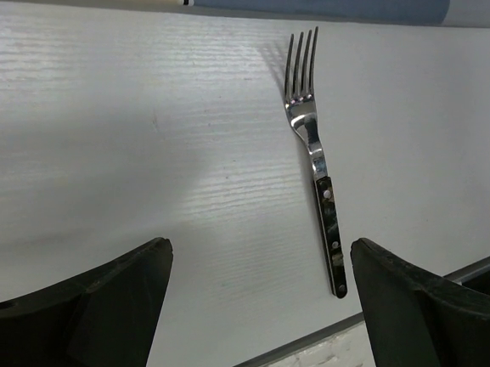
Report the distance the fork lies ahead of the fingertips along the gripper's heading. 11 centimetres
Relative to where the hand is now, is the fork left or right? right
